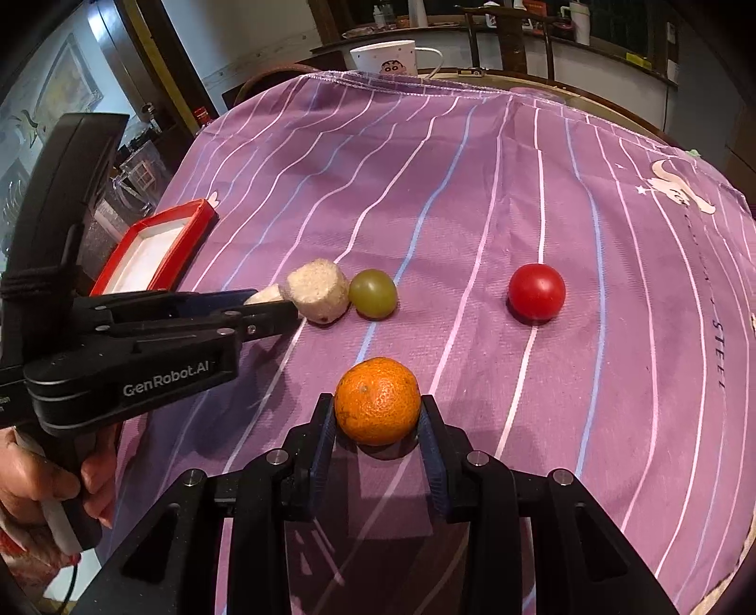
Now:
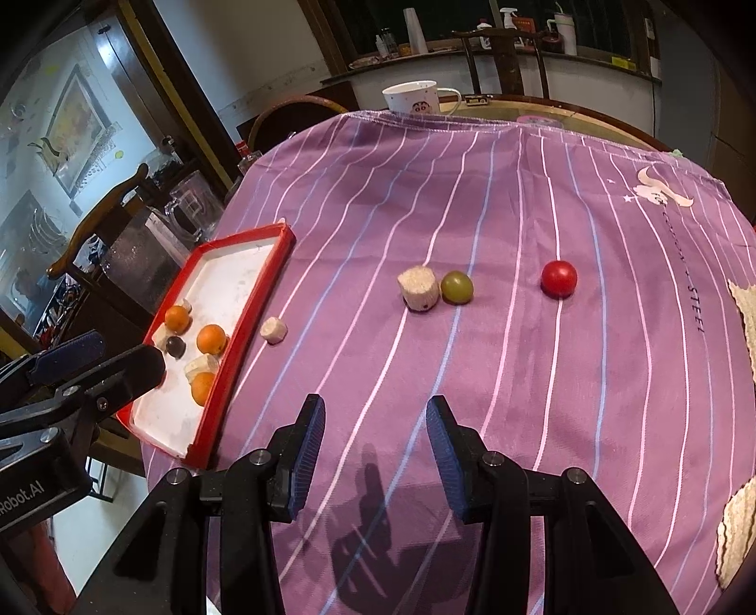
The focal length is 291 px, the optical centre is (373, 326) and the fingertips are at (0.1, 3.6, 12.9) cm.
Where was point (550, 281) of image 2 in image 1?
[522, 298]
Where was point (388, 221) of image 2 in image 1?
[313, 196]
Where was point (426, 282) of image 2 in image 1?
[323, 286]
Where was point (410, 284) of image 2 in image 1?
[301, 288]
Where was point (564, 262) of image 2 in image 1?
[547, 269]
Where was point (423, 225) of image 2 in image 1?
[355, 202]
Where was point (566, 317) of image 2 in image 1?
[540, 356]
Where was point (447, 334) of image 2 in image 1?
[347, 365]
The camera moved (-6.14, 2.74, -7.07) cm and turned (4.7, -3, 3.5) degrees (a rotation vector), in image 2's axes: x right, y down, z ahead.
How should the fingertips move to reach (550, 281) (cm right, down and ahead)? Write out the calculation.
Same point in image 1: (522, 298)
Lens distortion: too large to triangulate
Depth: about 19.9 cm
Right of the camera: about 14.1 cm
Down from the camera: about -3.5 cm
From the fingertips = (right, down, depth) - fingertips = (14.1, -3.5, 19.9) - (0.1, 3.6, 12.9) = (14.0, -7.1, 7.0) cm
Between the fingers? no
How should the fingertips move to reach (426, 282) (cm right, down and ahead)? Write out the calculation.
Same point in image 1: (323, 286)
Lens distortion: small
With the camera's turn undone = (323, 286) rotated by (-4.7, 3, -3.5) degrees = (337, 313)
Parallax in x = 337 - 426 = -89 px
Pixels from centre = 337 - 373 = -36 px
Depth = (focal length * move right - pixels from centre * move ahead) / parallax = (291 * (-6.14) - (-36) * (-7.07)) / (-89) = (-1786.74 - 254.52) / (-89) = -2041.26 / (-89) = 22.9 cm
Right of the camera = (x - centre x) * depth / focal length = (426 - 373) * 22.9 / 291 = 4.2 cm
Down from the camera = (y - centre y) * depth / focal length = (282 - 326) * 22.9 / 291 = -3.5 cm
From the fingertips = (right, down, depth) - fingertips = (4.2, -3.5, 22.9) - (0.1, 3.6, 12.9) = (4.1, -7.1, 10.0) cm
Between the fingers? no
